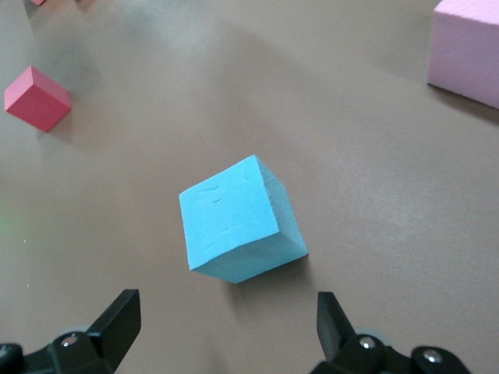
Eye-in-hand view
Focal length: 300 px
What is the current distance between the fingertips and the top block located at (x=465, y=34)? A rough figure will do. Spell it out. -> eight inches
